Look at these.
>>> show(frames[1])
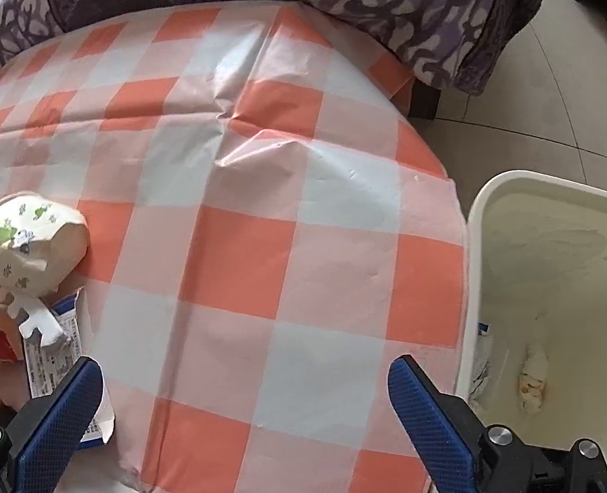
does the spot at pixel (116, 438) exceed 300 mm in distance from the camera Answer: Nope.
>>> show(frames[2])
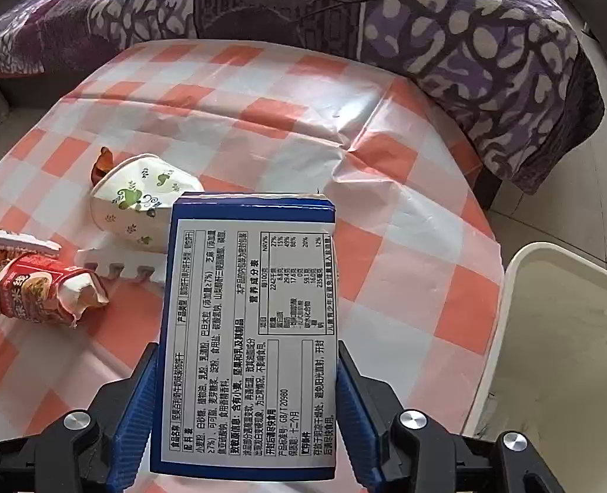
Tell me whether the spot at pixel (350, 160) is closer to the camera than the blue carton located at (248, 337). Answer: Nope.
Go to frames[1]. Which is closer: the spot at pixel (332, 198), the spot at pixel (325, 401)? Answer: The spot at pixel (325, 401).
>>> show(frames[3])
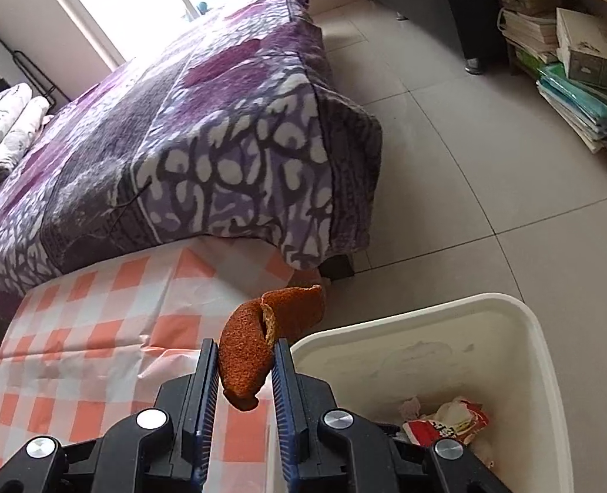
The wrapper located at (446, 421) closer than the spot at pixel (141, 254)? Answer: Yep.
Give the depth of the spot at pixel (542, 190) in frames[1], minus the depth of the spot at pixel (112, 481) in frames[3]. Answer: 142 mm.
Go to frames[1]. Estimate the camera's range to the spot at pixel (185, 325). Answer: 187 mm.
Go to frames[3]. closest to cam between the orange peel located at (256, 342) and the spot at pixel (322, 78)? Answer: The orange peel located at (256, 342).
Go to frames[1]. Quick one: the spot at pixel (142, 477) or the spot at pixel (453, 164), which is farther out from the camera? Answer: The spot at pixel (453, 164).
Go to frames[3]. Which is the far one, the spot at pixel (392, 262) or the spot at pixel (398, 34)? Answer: The spot at pixel (398, 34).
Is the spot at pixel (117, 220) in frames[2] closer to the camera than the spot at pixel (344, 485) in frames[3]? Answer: Nope.
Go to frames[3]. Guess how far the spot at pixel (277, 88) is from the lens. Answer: 454 mm.
